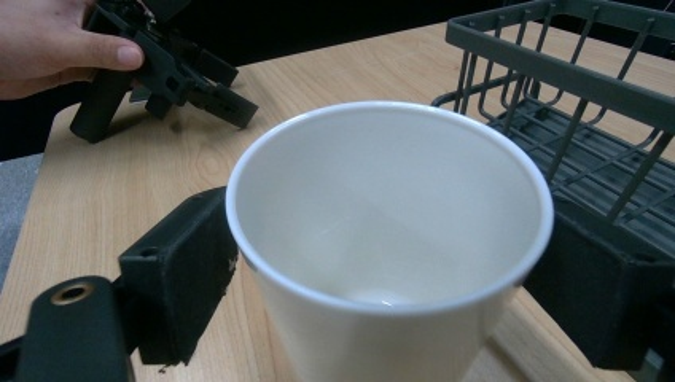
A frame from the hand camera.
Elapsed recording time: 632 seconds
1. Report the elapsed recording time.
632 seconds
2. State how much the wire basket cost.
Can't tell from the photo.
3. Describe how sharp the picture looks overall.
Slightly soft and grainy.
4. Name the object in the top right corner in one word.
Basket
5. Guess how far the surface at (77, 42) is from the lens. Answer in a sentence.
Seen from the camera, the surface at (77, 42) lies at a depth of 232 mm.
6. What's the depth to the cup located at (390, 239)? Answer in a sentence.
The camera sees the cup located at (390, 239) at a depth of 134 mm.
